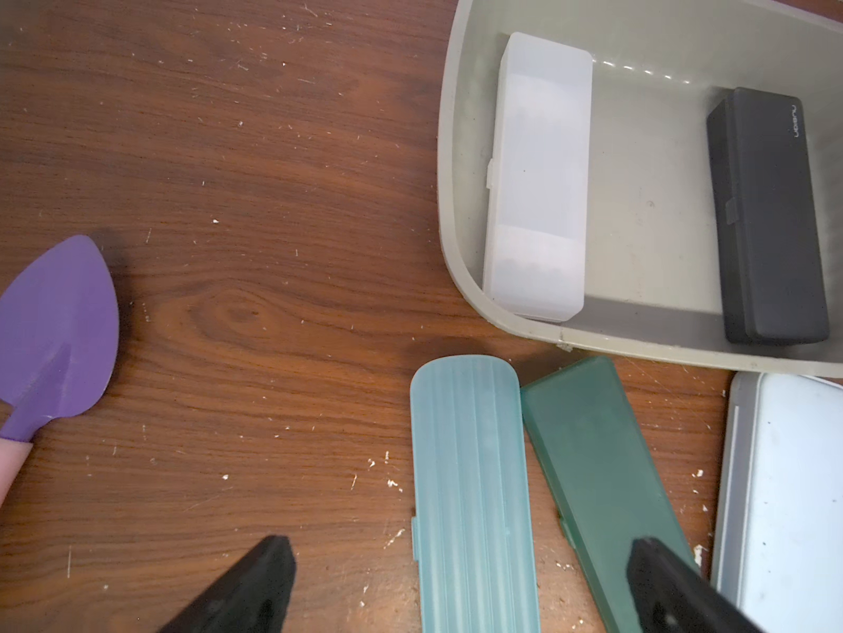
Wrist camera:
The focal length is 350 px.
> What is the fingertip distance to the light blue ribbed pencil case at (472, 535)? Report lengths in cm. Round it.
roughly 15 cm
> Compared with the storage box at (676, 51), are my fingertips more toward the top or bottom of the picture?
bottom
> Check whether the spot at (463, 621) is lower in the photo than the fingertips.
yes
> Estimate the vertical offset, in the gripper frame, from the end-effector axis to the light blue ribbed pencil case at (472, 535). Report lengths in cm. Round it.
down 12 cm
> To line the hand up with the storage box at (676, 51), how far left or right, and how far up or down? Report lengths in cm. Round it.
right 18 cm, up 15 cm
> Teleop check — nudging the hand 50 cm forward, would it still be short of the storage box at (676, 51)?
no
